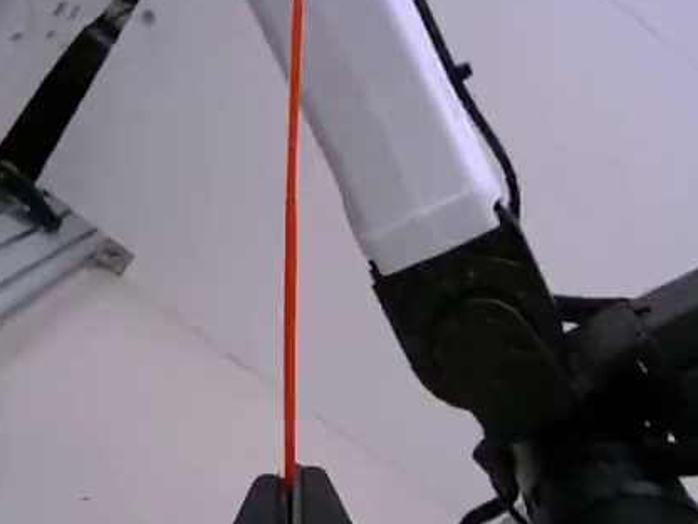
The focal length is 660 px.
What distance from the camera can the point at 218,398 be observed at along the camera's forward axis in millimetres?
764

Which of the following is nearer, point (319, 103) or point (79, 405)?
point (319, 103)

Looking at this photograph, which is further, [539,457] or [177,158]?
[177,158]

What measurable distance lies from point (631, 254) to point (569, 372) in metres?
0.621

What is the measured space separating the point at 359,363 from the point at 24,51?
2.112 feet

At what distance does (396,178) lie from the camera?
0.782 ft

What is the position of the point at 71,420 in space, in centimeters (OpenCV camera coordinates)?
(-25.4, 14.5, 58.0)

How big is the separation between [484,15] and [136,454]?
0.583 m

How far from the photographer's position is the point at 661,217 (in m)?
0.792

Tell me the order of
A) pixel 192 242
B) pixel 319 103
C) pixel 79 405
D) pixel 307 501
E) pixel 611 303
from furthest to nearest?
pixel 192 242, pixel 79 405, pixel 611 303, pixel 319 103, pixel 307 501

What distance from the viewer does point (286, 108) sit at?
767 mm

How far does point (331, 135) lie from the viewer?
243 mm

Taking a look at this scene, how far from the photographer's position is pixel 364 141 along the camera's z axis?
23.9 centimetres

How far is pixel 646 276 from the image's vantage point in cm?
81.2

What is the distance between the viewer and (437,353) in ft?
0.793

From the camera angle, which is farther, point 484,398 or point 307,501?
point 484,398

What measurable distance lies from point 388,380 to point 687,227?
0.396 meters

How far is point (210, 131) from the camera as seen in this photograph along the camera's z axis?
30.62 inches

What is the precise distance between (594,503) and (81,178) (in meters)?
0.740

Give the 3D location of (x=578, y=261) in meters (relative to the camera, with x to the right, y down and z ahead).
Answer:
(0.271, -0.001, 0.811)

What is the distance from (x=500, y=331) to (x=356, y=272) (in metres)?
0.588

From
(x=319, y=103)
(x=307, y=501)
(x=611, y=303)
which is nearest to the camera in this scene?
(x=307, y=501)

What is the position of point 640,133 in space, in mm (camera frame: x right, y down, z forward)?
(323, -143, 766)
